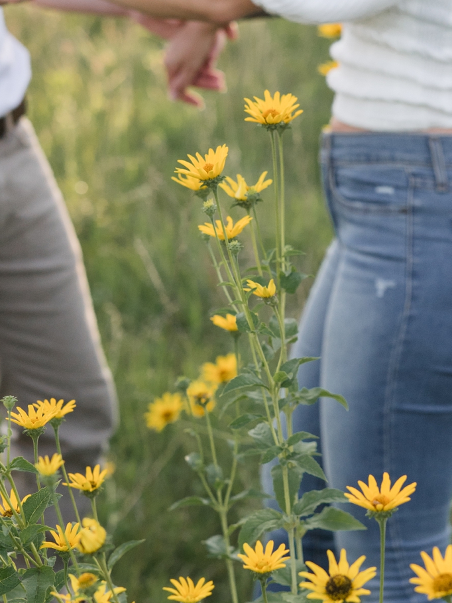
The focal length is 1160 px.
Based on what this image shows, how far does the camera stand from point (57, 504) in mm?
1166

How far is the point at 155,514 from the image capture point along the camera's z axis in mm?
2620

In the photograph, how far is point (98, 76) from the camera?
452 cm

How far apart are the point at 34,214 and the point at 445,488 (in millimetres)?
1014

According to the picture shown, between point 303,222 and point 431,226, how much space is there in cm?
187

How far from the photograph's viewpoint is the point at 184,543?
2.59 m

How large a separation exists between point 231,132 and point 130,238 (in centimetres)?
62

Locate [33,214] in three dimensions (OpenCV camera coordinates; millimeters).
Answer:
(-383, -174, 2315)

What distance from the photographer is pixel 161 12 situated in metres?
1.82

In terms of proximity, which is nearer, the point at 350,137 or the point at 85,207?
the point at 350,137

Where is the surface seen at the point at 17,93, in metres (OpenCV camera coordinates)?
(-0.41, -0.41, 2.28)

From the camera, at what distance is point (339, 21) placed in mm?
1684

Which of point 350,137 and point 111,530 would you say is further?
point 111,530

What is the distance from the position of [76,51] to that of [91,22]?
2.09 feet

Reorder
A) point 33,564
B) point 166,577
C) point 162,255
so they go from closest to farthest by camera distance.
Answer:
point 33,564 < point 166,577 < point 162,255

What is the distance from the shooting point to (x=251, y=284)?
1.25 m

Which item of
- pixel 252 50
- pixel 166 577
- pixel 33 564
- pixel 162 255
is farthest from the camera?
pixel 252 50

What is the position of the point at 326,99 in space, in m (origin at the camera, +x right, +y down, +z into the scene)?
(0.40, -0.80, 4.54)

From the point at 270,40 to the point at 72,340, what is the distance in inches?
105

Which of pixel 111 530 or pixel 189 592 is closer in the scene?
pixel 189 592

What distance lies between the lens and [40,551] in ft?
3.73

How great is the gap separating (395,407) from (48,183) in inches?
40.0

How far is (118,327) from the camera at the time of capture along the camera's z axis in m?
3.07
